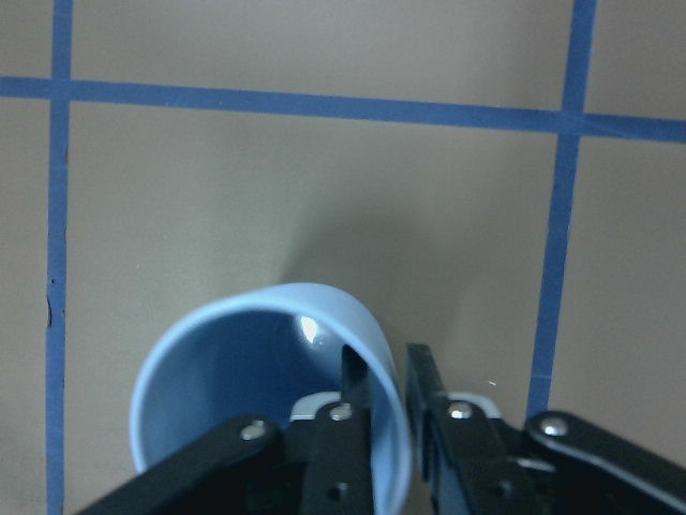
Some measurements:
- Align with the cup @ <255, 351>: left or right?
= left
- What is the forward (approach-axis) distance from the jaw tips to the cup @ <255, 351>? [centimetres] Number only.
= 5.6
